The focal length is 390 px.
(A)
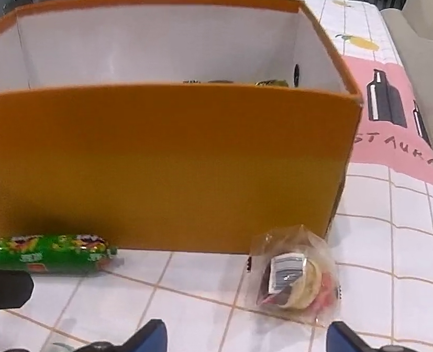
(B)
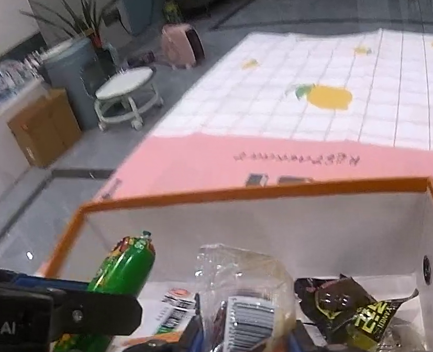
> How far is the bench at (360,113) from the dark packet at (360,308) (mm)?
357 mm.
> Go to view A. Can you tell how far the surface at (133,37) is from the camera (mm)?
369 mm.
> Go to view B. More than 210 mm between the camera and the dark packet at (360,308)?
Yep.
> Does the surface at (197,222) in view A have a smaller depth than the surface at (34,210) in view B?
Yep.
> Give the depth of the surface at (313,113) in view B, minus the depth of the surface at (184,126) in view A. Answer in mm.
389 mm.
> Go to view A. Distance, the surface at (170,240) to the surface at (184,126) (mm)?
84 mm.
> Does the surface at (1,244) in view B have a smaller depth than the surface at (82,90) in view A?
Nope.
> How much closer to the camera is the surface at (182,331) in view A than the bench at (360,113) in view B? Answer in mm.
347 mm.
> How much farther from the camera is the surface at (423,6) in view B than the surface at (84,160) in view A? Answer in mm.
2154 mm.
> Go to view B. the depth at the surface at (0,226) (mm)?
1360 mm.
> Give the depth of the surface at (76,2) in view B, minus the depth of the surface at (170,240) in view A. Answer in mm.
1797 mm.
